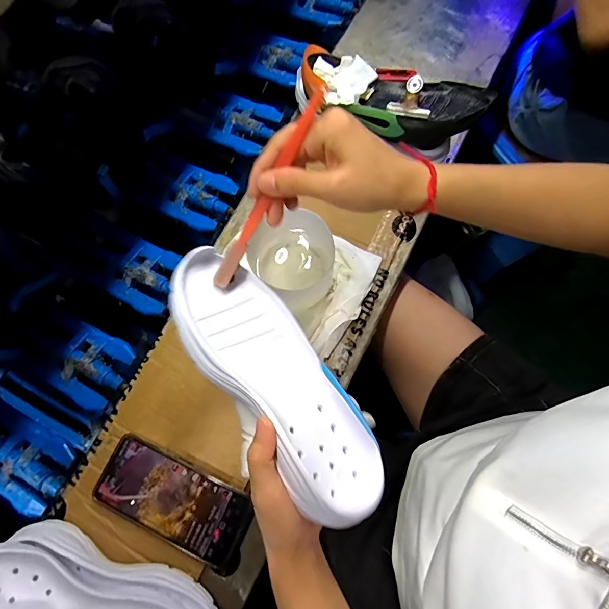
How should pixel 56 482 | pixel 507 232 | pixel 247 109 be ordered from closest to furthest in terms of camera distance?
pixel 507 232 → pixel 56 482 → pixel 247 109

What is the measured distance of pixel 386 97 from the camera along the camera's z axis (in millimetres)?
487

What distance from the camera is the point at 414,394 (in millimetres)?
533

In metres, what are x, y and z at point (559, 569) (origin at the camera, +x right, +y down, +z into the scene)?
(0.143, 0.149, 0.211)

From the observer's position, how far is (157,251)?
1.774 feet

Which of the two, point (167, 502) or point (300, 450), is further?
point (167, 502)

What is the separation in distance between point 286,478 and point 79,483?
29.9 cm

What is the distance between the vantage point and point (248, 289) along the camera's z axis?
1.101 feet

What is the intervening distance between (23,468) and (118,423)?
0.492 ft

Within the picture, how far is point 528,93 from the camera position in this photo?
2.340 ft

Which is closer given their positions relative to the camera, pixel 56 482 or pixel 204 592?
pixel 204 592

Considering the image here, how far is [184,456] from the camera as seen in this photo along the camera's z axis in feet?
1.391

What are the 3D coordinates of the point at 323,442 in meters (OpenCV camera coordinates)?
(0.015, 0.109, 0.296)

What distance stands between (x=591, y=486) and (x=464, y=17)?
27.13 inches

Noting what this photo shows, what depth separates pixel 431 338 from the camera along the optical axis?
1.649 ft

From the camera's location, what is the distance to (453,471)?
0.381m

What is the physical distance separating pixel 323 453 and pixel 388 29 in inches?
24.98

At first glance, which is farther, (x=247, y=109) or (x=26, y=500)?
(x=247, y=109)

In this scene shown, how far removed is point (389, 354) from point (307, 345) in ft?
0.818

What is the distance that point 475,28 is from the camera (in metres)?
0.594

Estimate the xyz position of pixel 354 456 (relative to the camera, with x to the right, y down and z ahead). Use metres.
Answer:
(0.040, 0.121, 0.299)

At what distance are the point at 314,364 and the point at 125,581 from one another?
29.5 cm

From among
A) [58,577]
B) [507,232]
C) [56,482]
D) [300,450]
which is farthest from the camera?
[56,482]
